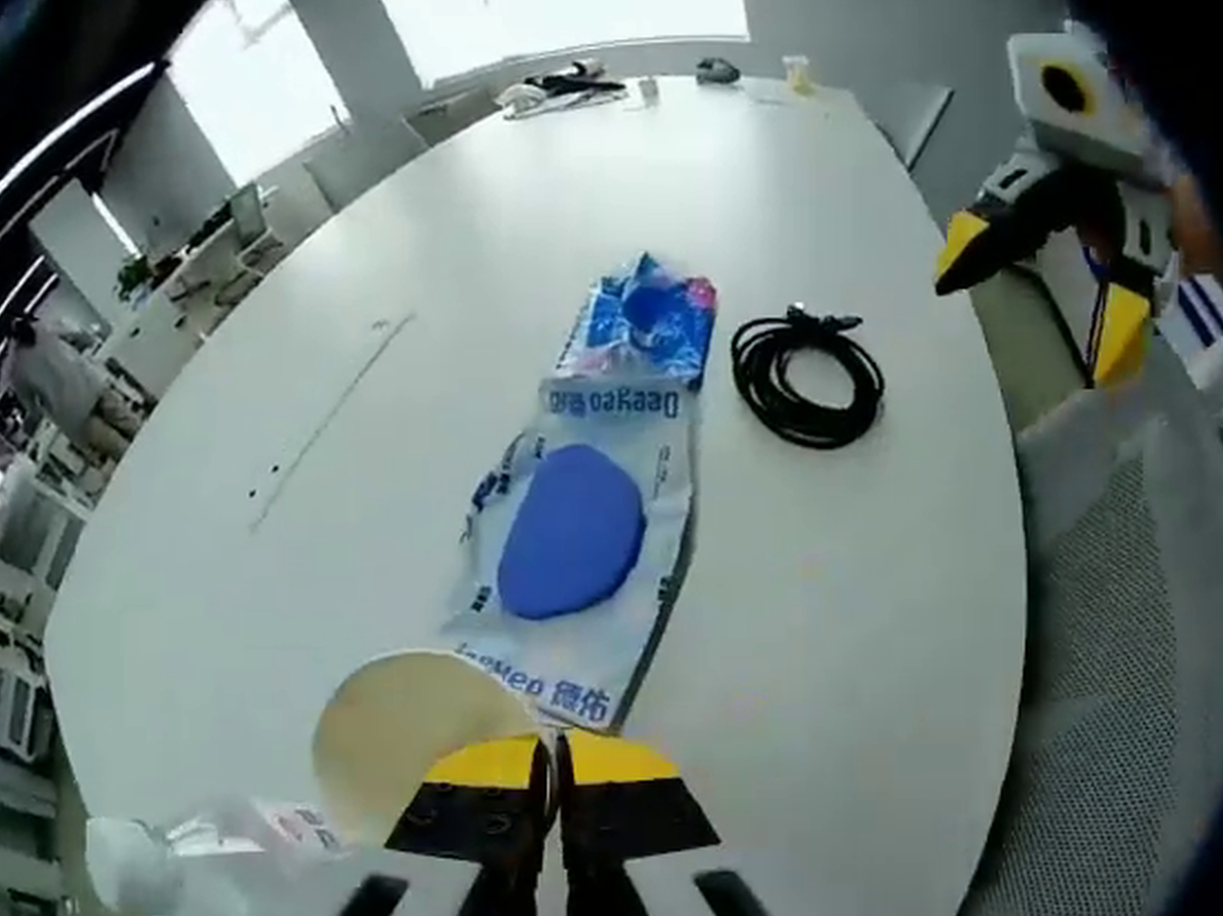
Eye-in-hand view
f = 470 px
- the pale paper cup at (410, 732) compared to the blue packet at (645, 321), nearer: pale paper cup
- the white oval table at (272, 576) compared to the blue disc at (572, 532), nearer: blue disc
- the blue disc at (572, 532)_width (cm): 7.4
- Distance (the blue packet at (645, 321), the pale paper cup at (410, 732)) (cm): 32.4
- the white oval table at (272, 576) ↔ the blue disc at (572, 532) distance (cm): 24.7
